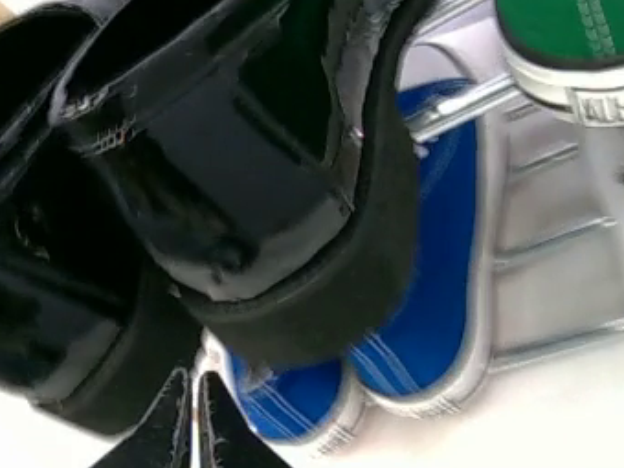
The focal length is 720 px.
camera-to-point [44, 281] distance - 22.1 cm.
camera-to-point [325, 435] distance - 39.1 cm.
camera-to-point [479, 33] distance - 55.5 cm.
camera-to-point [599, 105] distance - 22.3 cm.
